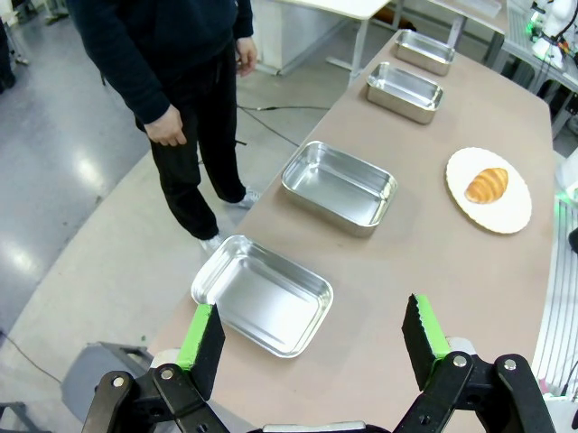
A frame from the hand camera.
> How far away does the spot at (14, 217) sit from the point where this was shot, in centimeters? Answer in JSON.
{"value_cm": 158.4}
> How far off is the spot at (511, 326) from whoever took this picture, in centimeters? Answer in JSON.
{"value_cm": 47.6}
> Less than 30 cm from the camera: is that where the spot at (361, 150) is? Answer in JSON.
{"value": false}
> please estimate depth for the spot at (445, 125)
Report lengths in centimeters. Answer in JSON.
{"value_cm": 72.0}
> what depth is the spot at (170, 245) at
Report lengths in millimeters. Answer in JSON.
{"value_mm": 1548}
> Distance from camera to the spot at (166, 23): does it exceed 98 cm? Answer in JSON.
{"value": false}
